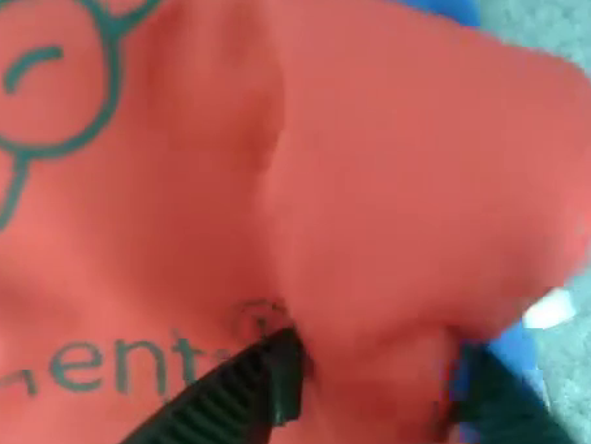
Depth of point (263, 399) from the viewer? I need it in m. 0.112
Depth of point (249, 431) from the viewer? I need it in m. 0.100
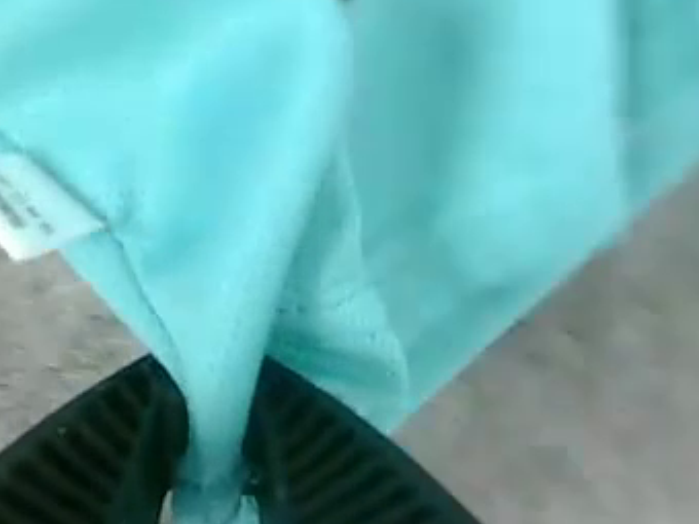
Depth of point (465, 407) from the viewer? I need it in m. 0.246
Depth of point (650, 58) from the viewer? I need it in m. 0.183
